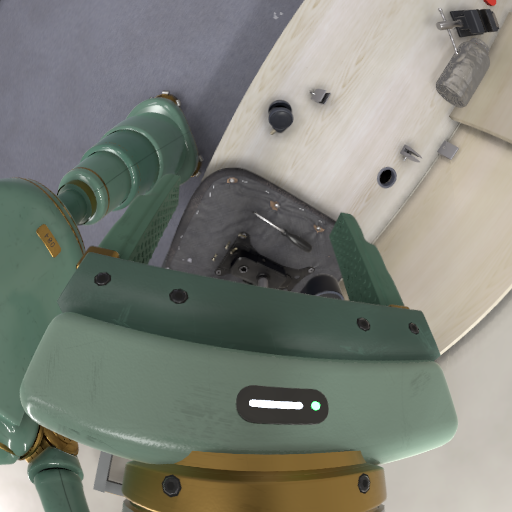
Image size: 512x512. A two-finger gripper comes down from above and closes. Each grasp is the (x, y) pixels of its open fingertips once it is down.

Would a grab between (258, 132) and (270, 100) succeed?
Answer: No

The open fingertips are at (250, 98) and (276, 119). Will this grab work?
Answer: No

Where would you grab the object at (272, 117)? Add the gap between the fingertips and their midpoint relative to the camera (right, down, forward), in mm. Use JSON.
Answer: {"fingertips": [[270, 130], [290, 107]], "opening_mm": 78, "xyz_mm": [60, -335, 562]}

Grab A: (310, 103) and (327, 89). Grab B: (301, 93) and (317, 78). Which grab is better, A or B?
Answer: A

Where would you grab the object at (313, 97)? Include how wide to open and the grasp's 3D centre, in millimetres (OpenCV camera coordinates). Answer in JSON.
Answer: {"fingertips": [[310, 86], [326, 103]], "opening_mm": 59, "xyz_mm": [152, -392, 528]}

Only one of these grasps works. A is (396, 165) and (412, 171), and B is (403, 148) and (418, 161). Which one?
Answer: B

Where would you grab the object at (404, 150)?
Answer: [[407, 161], [413, 145]]

